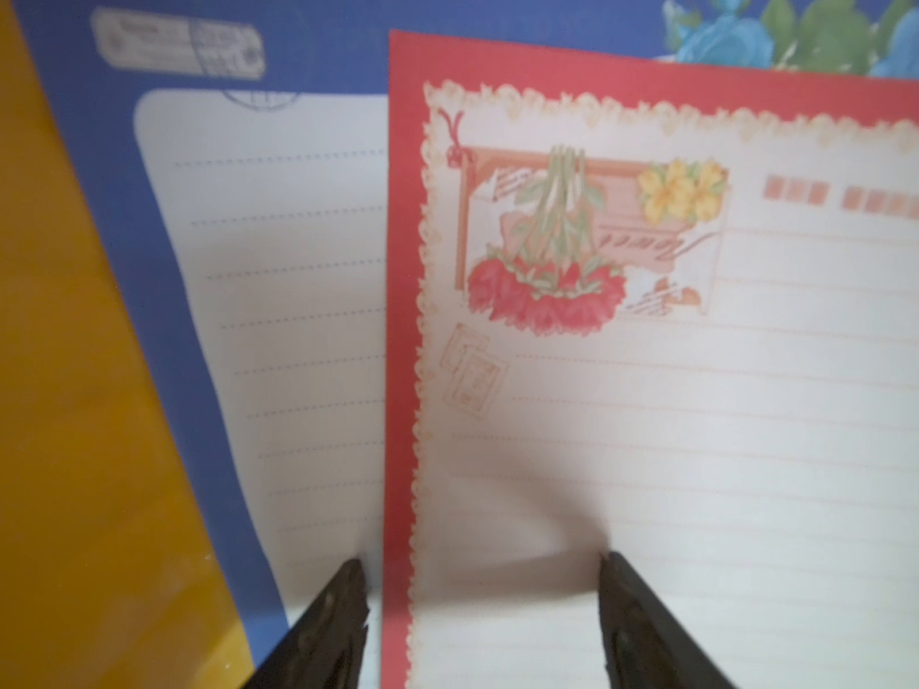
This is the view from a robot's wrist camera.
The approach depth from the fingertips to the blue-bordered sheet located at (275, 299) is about 0.011 m.
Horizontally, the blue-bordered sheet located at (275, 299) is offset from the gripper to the left.
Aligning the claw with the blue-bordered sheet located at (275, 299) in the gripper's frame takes 0.041 m to the left and 0.062 m up.
